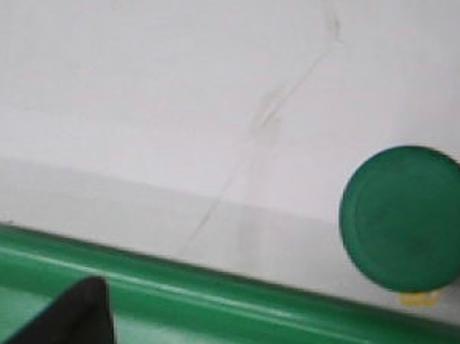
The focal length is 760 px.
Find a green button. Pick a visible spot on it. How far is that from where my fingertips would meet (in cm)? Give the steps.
Where the fingertips would meet: pixel (332, 326), depth ≈ 11.7 cm
Green button: pixel (413, 205), depth ≈ 20.1 cm
Forward = object depth − fingertip depth = 20.1 − 11.7 = 8.4 cm
Right of the fingertips ≈ 2.3 cm
Down from the fingertips ≈ -0.9 cm
Straight-line distance = √(forward² + right² + down²) = √(8.4² + 2.3² + (-0.9)²) = 8.8 cm
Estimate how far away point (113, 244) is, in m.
0.281
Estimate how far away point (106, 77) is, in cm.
29.7
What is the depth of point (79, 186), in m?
0.288
